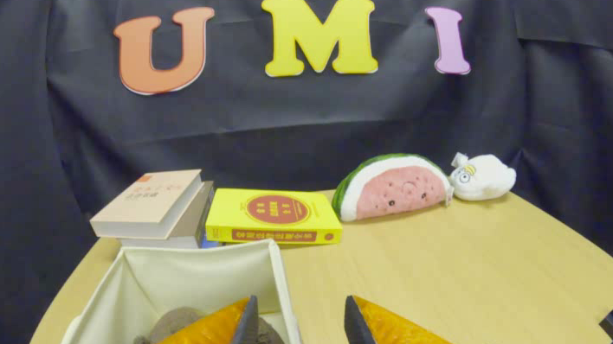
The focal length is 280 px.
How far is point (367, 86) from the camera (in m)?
0.843
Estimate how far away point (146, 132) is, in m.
0.766
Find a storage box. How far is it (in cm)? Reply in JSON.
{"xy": [158, 280], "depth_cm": 27.8}
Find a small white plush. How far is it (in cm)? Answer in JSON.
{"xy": [480, 176], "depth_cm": 65.4}
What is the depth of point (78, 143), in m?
0.705
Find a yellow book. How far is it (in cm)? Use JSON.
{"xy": [288, 218], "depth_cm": 54.9}
